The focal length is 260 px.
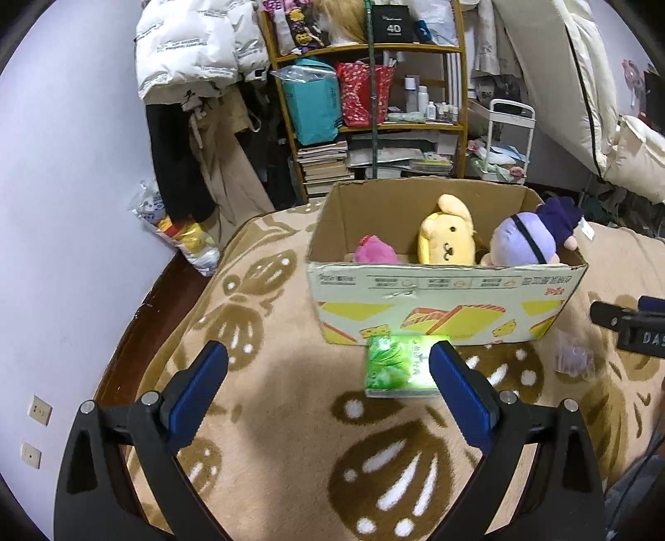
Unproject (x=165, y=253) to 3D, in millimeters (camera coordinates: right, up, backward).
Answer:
(-746, 80, -997)

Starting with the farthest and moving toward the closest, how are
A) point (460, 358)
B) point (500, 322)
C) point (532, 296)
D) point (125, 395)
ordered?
1. point (125, 395)
2. point (500, 322)
3. point (532, 296)
4. point (460, 358)

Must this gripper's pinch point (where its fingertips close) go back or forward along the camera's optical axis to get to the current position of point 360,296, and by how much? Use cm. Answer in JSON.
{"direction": "forward", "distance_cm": 6.2}

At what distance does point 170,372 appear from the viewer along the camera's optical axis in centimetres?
26.5

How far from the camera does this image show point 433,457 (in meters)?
0.162

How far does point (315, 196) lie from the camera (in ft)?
3.435

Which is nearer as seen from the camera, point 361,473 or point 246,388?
point 361,473

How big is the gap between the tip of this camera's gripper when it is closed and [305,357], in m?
0.139

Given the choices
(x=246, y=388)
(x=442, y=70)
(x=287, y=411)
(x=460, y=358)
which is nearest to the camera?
(x=460, y=358)

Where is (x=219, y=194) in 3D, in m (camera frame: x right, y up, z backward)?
(-0.426, 0.299, -0.903)

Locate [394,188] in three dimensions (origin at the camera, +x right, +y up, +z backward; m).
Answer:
(0.073, 0.091, -0.268)

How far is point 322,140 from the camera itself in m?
0.855

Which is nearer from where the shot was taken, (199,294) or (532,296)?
(532,296)

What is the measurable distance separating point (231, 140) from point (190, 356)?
799 mm

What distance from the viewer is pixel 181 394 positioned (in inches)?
2.65

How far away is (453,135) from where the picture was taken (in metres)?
0.849

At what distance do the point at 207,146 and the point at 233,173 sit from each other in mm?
156

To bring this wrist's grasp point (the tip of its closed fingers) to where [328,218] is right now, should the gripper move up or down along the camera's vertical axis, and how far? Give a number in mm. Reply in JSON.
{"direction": "up", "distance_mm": 87}

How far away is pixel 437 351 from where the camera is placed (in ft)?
0.328

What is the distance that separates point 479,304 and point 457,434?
0.118 metres

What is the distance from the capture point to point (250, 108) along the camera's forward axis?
2.769ft

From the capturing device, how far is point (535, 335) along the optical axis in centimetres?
19.9

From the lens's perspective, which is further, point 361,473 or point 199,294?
point 199,294

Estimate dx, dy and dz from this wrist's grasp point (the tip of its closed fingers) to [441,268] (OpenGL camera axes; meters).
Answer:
(0.075, 0.037, -0.028)

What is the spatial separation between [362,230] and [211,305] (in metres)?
0.238

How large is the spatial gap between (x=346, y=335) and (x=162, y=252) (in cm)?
107.6

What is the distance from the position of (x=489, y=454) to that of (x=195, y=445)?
0.278m
